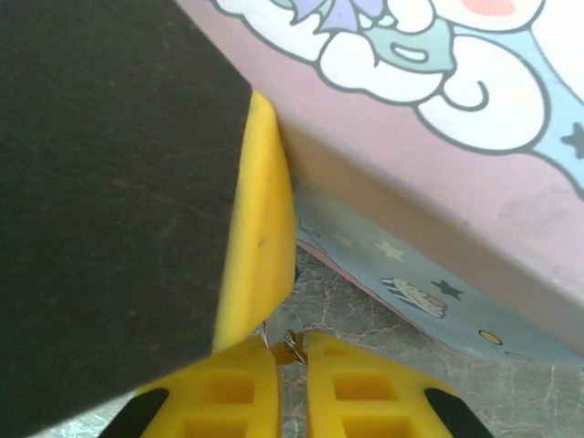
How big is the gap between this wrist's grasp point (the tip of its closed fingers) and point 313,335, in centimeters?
0.9

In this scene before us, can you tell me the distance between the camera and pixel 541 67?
0.06 metres

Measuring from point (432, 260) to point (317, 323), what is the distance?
76 mm

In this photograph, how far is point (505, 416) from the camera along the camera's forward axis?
0.12 meters

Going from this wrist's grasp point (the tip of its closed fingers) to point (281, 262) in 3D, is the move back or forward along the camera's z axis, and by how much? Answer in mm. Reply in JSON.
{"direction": "back", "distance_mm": 30}

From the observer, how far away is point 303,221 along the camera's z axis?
0.09 meters

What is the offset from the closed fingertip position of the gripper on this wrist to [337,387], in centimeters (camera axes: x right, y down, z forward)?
(0.8, -0.1, -2.2)

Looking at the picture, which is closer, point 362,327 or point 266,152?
point 266,152

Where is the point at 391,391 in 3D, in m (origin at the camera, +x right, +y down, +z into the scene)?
(0.018, 0.033, 0.066)

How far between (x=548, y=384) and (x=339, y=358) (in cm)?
10.3

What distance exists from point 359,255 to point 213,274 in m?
0.05

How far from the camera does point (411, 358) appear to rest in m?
0.13

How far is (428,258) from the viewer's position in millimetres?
61

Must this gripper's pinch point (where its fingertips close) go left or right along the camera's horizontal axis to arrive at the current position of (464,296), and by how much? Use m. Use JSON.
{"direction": "right", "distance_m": 0.030}

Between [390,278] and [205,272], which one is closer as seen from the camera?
[205,272]

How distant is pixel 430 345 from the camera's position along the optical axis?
0.13 metres

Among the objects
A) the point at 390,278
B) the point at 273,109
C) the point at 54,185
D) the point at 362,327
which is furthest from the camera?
the point at 362,327

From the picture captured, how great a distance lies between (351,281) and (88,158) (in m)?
0.10

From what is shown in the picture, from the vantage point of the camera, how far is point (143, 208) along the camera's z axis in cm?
3.8

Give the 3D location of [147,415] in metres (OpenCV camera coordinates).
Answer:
(-0.024, 0.032, 0.057)

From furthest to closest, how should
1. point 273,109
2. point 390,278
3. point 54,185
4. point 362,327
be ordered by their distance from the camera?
point 362,327 > point 390,278 > point 273,109 > point 54,185

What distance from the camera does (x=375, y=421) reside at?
59mm

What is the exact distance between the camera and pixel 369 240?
2.86 inches

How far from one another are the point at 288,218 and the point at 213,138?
0.03 metres

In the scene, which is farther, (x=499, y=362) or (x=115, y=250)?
(x=499, y=362)

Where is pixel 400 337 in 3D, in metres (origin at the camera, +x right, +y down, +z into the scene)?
(0.038, 0.044, 0.129)
